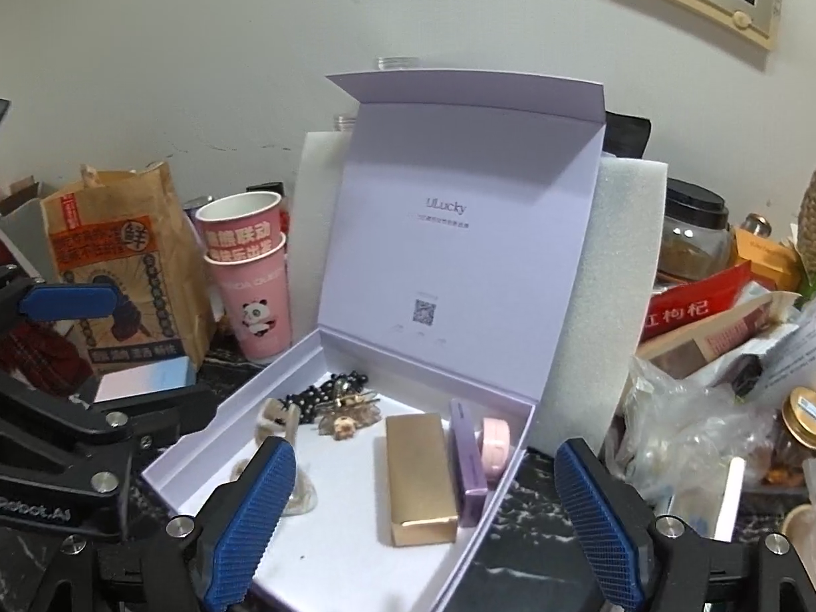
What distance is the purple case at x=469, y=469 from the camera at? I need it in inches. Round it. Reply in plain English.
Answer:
From the viewpoint of this photo, the purple case at x=469, y=469 is 11 in away.
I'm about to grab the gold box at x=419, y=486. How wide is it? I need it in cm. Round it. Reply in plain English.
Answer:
Side to side, the width of the gold box at x=419, y=486 is about 5 cm.
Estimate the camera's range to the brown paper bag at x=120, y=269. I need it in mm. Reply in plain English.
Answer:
The distance between the lens and the brown paper bag at x=120, y=269 is 336 mm.
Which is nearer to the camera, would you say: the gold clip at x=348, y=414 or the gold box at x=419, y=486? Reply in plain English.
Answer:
From the camera's viewpoint, the closer of the gold clip at x=348, y=414 and the gold box at x=419, y=486 is the gold box.
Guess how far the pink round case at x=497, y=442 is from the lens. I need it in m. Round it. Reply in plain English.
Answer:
The distance from the camera to the pink round case at x=497, y=442 is 0.29 m.
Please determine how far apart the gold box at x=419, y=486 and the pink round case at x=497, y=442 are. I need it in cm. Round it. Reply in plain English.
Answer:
The distance from the gold box at x=419, y=486 to the pink round case at x=497, y=442 is 7 cm.
